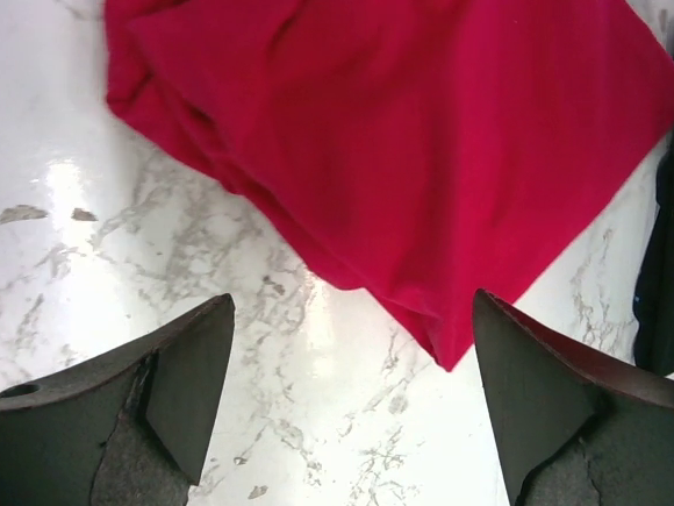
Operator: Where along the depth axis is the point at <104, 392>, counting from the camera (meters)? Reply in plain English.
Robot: The depth of the point at <104, 392> is 0.075 meters.
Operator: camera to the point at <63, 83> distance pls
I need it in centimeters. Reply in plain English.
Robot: From the viewpoint of this photo, the point at <63, 83> is 17.5 centimeters away.
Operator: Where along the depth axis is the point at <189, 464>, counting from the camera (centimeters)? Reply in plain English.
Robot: The point at <189, 464> lies at roughly 11.1 centimeters from the camera.
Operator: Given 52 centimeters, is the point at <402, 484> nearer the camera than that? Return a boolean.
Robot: True
